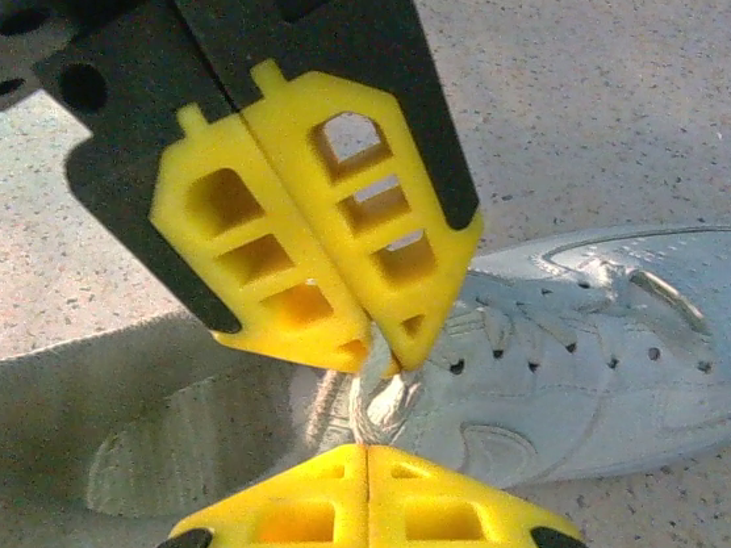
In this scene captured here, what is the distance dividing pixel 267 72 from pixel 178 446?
157 mm

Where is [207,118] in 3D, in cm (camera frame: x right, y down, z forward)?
(-2.2, -2.2, 7.2)

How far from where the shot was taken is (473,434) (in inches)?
5.14

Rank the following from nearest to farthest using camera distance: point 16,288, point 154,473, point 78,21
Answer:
point 78,21, point 154,473, point 16,288

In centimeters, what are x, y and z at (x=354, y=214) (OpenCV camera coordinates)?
(-0.2, -1.0, 8.6)

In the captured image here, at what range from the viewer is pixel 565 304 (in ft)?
0.499

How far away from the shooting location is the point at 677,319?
0.147 meters

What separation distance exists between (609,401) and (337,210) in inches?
4.22

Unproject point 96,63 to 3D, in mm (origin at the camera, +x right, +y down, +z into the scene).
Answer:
(-36, -28, 69)

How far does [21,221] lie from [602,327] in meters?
0.303

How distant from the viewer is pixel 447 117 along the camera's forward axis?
2.98 inches

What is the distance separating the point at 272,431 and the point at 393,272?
122mm

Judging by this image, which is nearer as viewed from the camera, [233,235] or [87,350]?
[233,235]

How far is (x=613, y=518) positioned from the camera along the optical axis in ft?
0.612

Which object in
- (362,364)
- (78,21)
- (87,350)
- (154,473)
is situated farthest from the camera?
(154,473)

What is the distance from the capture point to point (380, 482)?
0.075 m

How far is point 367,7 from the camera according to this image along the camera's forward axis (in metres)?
0.066

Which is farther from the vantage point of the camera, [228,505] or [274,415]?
[274,415]

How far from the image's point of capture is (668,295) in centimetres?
15.4

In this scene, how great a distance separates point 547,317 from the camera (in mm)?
139

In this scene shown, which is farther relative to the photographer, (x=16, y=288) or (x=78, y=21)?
(x=16, y=288)

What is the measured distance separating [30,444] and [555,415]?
139mm
